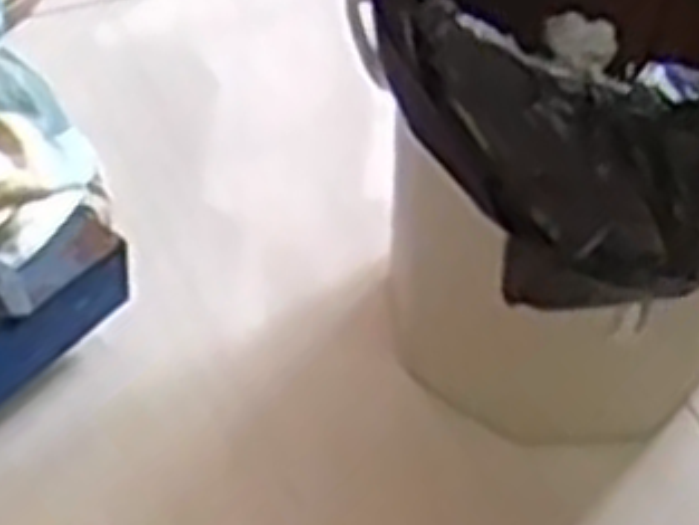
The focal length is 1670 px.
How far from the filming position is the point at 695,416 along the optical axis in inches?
35.76

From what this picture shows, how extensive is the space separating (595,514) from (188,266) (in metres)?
0.291

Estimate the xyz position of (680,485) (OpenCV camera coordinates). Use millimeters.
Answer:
(177, 119, 893)

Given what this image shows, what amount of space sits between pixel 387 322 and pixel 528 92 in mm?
264

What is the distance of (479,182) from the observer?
752mm

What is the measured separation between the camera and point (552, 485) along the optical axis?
0.884 metres

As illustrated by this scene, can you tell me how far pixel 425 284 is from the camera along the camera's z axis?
906mm

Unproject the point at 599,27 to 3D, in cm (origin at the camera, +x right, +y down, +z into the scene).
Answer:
(14.0, -13.1, 91.9)

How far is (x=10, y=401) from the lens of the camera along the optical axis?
0.899m

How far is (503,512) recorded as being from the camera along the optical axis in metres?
0.863

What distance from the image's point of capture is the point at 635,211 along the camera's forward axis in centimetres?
72.8

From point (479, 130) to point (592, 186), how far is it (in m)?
0.059

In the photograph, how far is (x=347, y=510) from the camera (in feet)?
2.789

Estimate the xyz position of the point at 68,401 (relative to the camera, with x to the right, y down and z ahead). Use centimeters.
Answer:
(-15.1, 7.4, 90.4)

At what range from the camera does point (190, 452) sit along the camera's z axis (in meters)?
0.873
